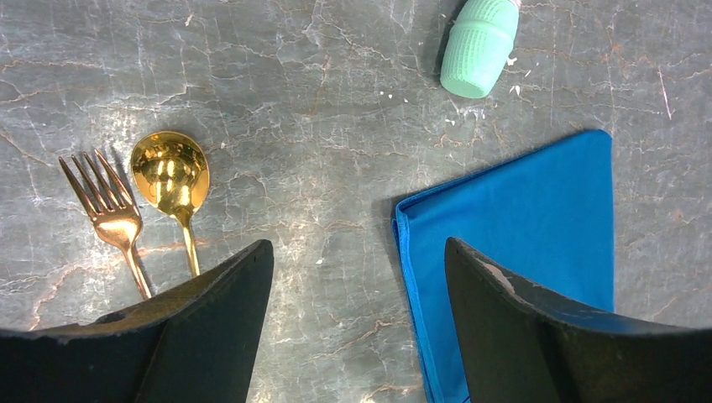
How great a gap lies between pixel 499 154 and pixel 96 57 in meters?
0.295

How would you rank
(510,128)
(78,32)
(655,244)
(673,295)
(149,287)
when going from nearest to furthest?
1. (78,32)
2. (149,287)
3. (510,128)
4. (655,244)
5. (673,295)

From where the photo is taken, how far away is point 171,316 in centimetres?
7.5

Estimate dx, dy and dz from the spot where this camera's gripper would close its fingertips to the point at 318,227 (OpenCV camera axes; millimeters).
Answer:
(-29, 0, 115)

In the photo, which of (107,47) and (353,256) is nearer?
(107,47)

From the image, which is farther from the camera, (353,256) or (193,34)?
(353,256)

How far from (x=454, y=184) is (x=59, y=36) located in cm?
27.0

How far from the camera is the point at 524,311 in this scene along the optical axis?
0.078m

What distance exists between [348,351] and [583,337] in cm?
26.6

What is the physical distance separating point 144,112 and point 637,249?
532 millimetres

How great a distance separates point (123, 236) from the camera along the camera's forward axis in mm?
213

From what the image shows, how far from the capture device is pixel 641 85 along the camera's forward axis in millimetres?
379

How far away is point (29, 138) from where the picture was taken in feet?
0.616

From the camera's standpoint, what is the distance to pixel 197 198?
213 mm

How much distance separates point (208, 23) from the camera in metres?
0.209

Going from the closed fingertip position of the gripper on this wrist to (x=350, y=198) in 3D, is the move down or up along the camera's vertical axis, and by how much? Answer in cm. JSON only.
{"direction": "up", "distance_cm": 2.2}

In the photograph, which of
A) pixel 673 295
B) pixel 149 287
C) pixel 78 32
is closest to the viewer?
pixel 78 32

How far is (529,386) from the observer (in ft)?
0.246

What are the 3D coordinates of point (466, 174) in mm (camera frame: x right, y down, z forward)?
(89, -24, 309)

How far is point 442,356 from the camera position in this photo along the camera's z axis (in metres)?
0.340

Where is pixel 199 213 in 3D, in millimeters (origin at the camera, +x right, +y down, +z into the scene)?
(-103, 7, 229)

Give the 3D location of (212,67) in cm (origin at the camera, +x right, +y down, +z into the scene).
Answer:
(-8.9, -8.1, 21.5)

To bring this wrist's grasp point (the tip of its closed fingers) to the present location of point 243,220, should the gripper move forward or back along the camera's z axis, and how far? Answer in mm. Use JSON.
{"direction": "forward", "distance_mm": 92}

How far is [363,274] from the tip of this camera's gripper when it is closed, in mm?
144

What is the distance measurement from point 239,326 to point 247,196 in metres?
0.143

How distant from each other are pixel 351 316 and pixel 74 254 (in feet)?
0.621
